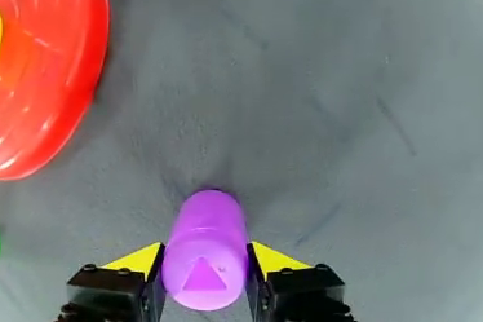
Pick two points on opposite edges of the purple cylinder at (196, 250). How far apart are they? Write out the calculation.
Physical span ~ 3.0 cm
Endpoints: (165, 250), (246, 250)
Apparent span = 246 - 165 = 81 px
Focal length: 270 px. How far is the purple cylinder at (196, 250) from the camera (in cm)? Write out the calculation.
Distance = focal length * physical span / apparent span = 270 * 3.0 / 81 = 10.0 cm
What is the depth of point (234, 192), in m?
0.140
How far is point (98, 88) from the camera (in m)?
0.139
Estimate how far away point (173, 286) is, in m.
0.091
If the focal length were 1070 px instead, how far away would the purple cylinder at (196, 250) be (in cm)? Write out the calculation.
Distance = focal length * physical span / apparent span = 1070 * 3.0 / 81 = 39.6 cm
